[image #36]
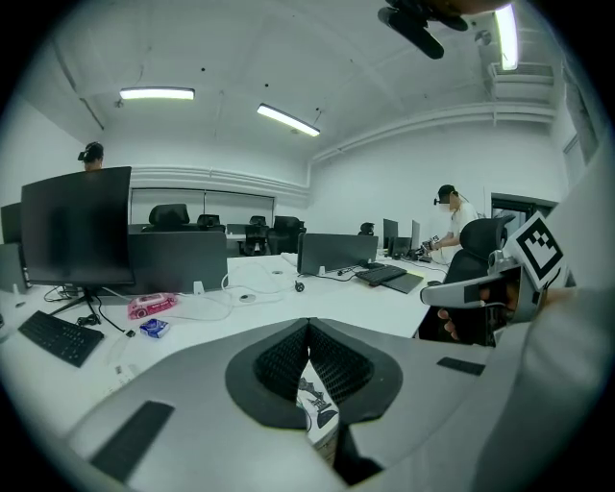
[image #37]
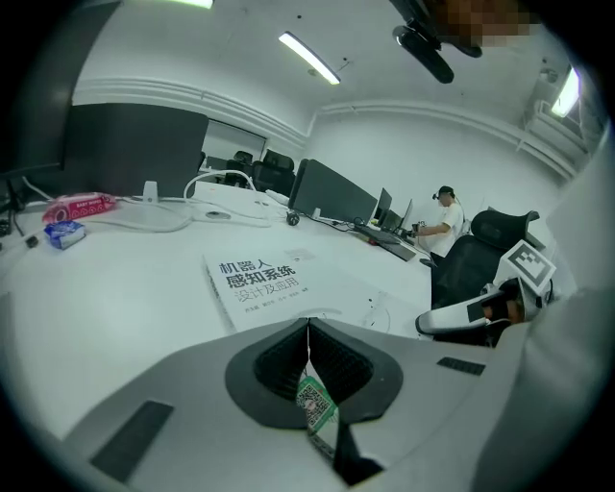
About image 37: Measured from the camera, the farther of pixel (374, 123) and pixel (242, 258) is pixel (374, 123).
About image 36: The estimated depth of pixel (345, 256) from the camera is 3.2 feet.
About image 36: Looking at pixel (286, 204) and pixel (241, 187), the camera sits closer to pixel (241, 187).
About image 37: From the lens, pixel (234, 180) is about 7.5 feet away.
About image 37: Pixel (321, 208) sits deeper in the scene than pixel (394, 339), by 2.2 feet.
